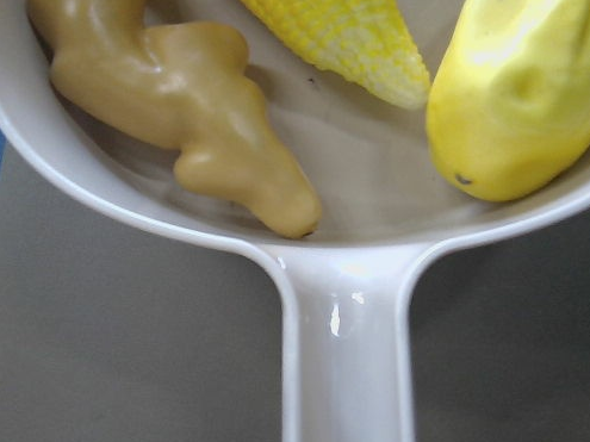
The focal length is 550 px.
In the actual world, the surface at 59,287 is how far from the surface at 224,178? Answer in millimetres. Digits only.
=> 103
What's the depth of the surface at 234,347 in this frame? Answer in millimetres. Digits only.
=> 221
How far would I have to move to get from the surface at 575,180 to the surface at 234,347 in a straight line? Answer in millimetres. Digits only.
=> 137
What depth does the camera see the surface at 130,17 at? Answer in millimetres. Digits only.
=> 176
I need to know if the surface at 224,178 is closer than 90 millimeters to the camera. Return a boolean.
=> False
